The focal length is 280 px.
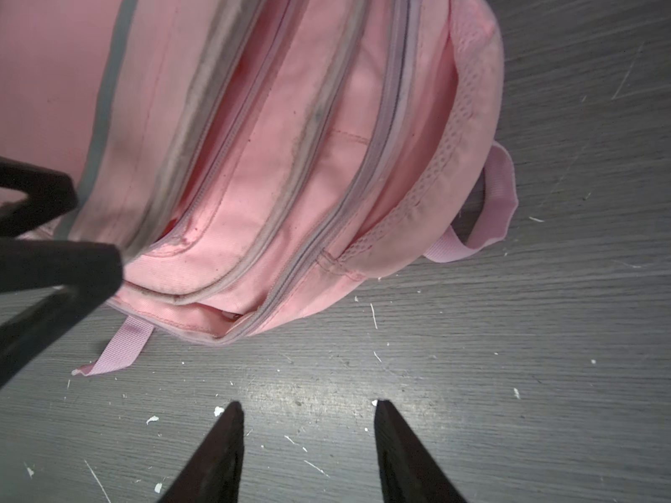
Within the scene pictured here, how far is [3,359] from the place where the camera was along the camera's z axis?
5.7 cm

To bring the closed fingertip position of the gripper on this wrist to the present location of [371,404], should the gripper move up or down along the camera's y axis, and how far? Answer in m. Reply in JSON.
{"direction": "down", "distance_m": 0.049}

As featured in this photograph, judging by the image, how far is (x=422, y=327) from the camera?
0.618ft

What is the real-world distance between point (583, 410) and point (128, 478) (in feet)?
1.23

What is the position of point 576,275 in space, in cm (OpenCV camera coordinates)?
(13.3, 1.2, 16.7)

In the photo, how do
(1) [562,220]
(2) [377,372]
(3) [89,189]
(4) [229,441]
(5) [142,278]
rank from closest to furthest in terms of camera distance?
(4) [229,441], (3) [89,189], (5) [142,278], (1) [562,220], (2) [377,372]

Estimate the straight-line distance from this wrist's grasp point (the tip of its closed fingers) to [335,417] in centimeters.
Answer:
12.8

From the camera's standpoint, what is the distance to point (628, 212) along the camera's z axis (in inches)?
6.33

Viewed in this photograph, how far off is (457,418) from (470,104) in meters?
0.17

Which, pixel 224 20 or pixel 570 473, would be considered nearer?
pixel 224 20

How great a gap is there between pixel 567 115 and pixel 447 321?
12.6cm

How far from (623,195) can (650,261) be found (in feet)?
0.11

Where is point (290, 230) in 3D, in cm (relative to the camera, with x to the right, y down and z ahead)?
(-2.0, -0.8, 12.2)

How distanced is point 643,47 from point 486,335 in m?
0.16

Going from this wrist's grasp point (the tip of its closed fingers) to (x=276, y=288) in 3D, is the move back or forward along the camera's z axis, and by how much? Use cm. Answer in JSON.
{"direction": "forward", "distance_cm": 3.4}

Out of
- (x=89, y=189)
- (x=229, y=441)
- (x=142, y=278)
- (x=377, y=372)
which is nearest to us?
(x=229, y=441)

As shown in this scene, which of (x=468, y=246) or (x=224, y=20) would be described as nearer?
(x=224, y=20)

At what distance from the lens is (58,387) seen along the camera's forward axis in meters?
0.28

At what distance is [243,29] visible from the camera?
9.3cm

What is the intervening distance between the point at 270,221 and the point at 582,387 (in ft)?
0.63

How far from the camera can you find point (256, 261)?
0.13 m

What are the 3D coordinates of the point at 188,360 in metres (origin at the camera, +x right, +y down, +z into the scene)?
(-0.128, 0.089, 0.237)

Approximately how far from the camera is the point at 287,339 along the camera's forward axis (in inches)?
8.36

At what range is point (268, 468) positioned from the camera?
0.22 m

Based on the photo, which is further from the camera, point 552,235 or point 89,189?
point 552,235

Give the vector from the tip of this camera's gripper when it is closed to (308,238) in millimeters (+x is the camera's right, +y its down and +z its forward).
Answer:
(-4, -56, 27)

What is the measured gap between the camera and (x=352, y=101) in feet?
0.38
